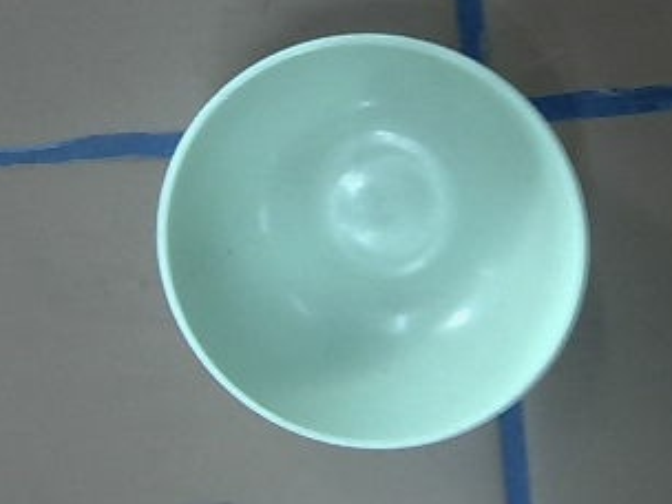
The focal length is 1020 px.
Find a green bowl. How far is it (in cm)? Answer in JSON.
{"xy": [376, 239], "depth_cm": 37.1}
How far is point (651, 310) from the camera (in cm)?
39.0
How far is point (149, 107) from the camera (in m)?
0.37
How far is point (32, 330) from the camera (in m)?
0.38
